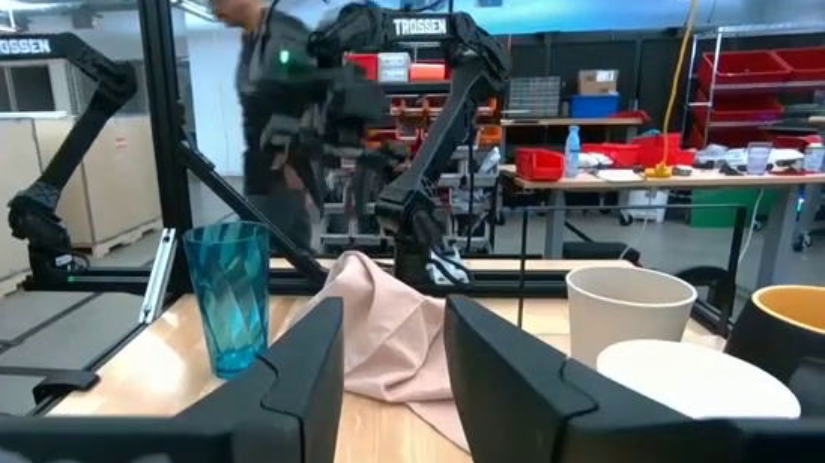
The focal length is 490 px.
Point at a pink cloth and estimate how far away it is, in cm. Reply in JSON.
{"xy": [395, 366], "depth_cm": 48.6}
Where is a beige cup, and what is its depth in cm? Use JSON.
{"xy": [652, 310], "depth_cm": 30.3}
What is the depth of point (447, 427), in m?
0.428
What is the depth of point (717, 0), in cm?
420.3
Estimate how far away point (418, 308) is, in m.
0.516
